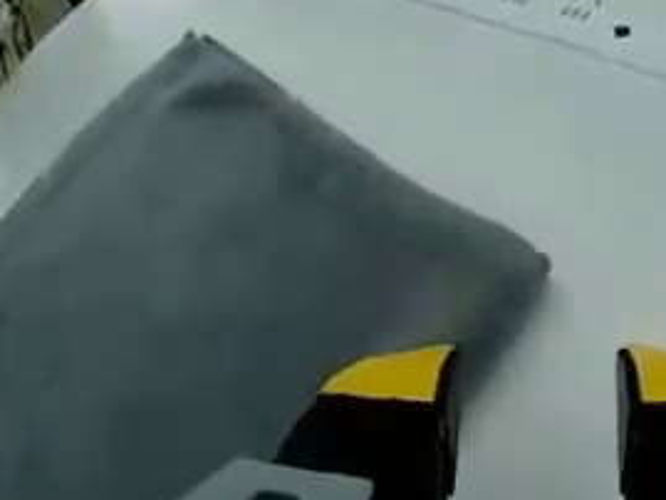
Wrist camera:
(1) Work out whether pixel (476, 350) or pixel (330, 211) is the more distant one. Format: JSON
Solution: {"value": "pixel (330, 211)"}
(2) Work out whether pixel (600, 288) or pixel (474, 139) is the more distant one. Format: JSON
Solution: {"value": "pixel (474, 139)"}
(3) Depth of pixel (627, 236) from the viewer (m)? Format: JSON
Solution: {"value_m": 0.179}
